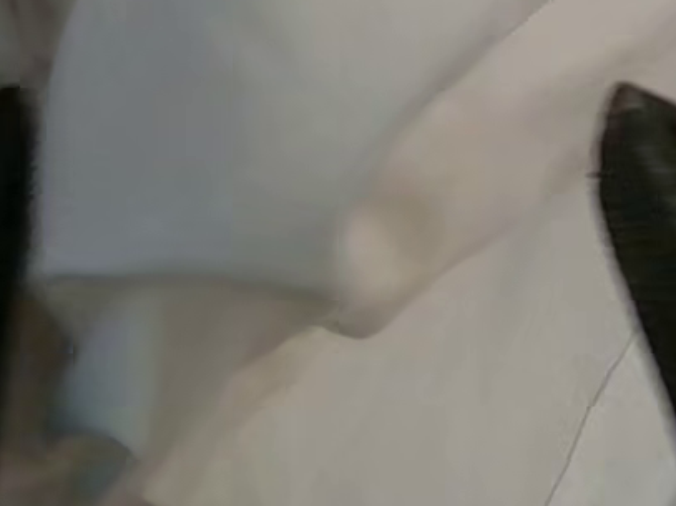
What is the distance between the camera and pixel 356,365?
39.3 cm
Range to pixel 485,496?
42.5 cm
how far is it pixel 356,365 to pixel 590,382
11.9 cm
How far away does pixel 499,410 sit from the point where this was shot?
43.2 cm
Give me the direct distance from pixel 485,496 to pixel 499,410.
3.3 cm
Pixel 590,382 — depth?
46.1 cm
